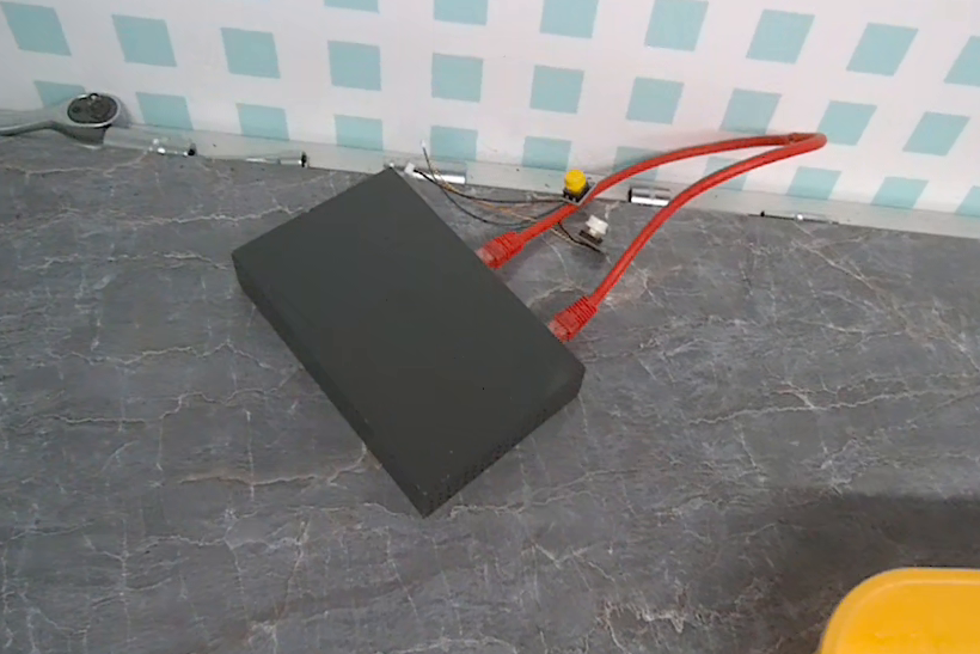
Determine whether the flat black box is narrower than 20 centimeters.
Yes.
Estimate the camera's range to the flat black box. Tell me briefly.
Approximately 38.5 centimeters.
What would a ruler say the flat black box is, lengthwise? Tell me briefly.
About 16.1 centimeters, I think.
